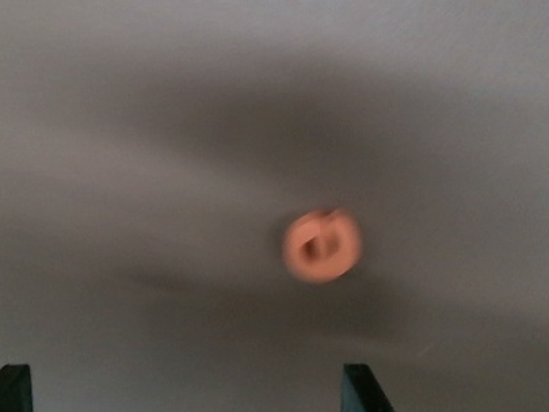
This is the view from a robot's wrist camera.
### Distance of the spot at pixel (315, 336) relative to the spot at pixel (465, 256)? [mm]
The distance is about 66 mm.

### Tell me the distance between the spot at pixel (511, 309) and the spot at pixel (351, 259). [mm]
Straight line: 67 mm.

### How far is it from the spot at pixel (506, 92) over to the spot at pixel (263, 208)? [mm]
About 93 mm.

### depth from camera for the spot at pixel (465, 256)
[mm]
207 mm, roughly.

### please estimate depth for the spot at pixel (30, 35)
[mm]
Roughly 178 mm from the viewpoint.

